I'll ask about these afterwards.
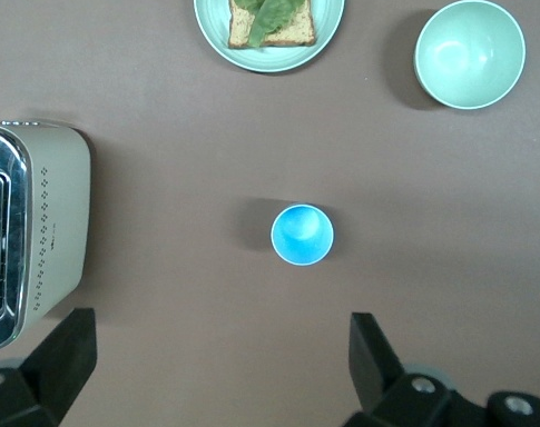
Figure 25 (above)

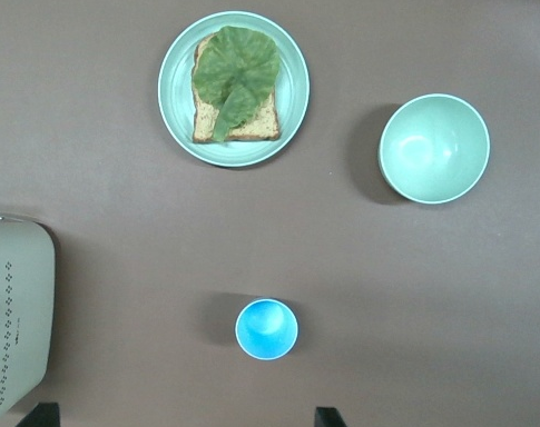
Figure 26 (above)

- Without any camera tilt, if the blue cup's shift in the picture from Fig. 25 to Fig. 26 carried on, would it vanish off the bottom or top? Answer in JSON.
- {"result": "bottom"}
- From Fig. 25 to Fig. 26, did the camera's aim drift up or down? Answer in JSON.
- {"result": "up"}
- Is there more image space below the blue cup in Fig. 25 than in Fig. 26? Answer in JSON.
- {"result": "yes"}
